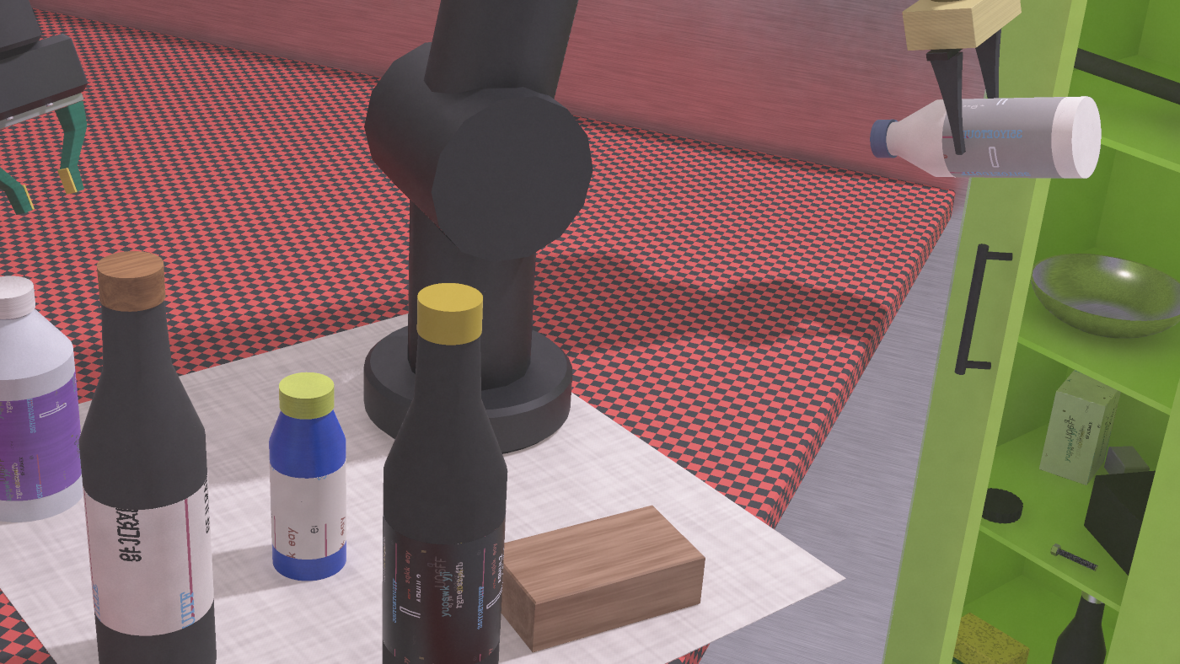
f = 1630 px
1. For this image, determine the depth of the bottle at (444,499).
Options: 76 centimeters | 148 centimeters | 39 centimeters
76 centimeters
2. For this image, determine the depth of the block at (598,577).
Options: 192 centimeters | 90 centimeters | 61 centimeters | 131 centimeters
90 centimeters
3. For this image, determine the depth of the spot at pixel (401,497).
Options: 302 centimeters | 77 centimeters | 122 centimeters | 192 centimeters
77 centimeters
4. For this image, determine the depth of the spot at pixel (1098,189).
Options: 211 centimeters | 65 centimeters | 379 centimeters | 117 centimeters
211 centimeters
